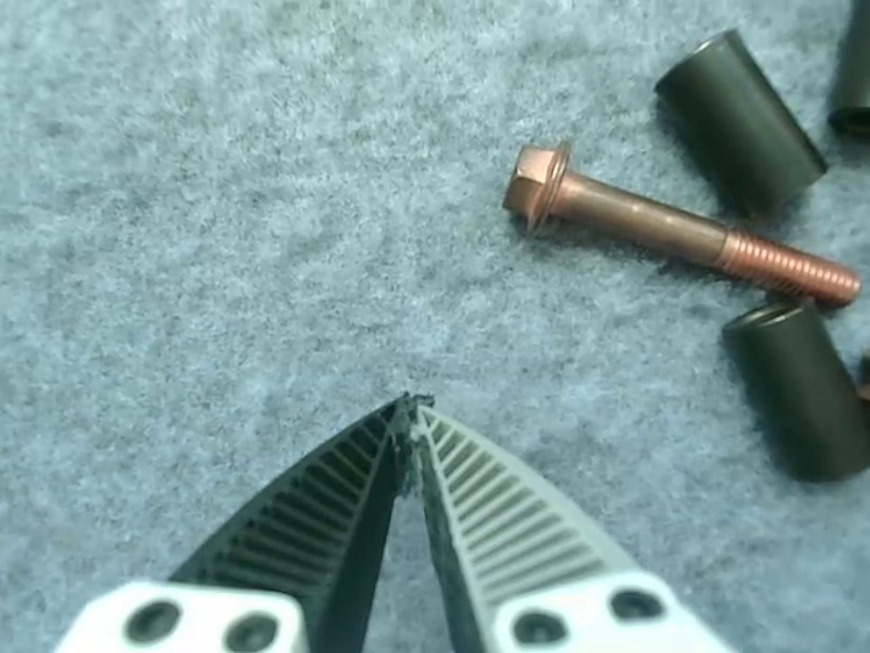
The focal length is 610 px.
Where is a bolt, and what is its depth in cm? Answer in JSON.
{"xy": [666, 231], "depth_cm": 13.2}
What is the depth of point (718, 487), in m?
0.137
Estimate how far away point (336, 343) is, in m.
0.147
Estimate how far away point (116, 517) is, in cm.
15.4
